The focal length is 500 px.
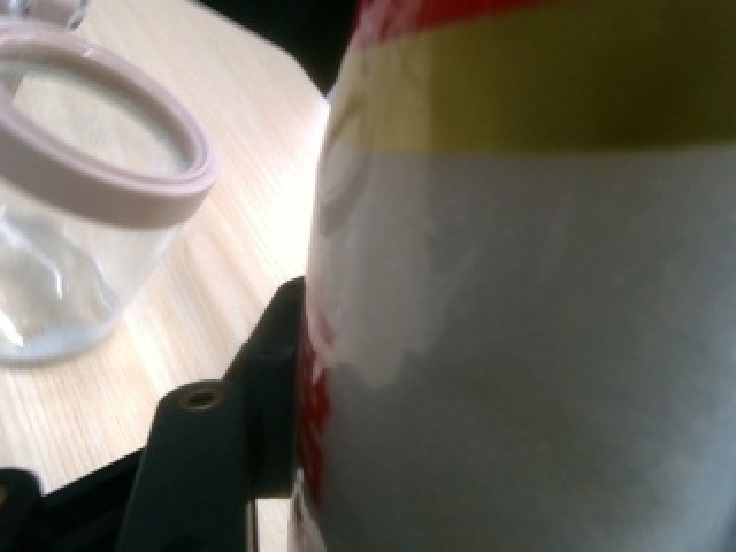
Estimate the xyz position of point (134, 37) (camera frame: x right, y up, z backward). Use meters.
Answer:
(-0.195, 0.199, -0.424)

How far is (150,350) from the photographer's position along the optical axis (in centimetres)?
22.8

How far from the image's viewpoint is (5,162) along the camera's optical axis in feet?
0.450

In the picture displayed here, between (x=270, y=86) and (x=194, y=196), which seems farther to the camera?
(x=270, y=86)

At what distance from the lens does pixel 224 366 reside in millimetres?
249

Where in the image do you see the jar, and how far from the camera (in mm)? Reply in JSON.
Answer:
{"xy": [40, 196], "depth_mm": 144}

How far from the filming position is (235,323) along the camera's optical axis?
27.6 centimetres

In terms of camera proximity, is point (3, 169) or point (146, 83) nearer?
point (3, 169)

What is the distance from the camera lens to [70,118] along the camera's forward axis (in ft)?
0.576

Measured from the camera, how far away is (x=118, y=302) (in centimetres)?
20.6

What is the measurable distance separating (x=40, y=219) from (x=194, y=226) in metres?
0.160

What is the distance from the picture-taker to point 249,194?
379 millimetres

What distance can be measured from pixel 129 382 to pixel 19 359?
40 millimetres

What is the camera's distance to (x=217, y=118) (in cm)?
42.7

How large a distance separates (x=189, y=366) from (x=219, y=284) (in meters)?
0.066

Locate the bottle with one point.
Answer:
[569, 300]

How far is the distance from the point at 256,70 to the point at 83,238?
46.2cm

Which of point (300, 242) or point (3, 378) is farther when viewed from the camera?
point (300, 242)

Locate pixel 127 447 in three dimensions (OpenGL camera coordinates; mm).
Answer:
(-91, -65, -192)
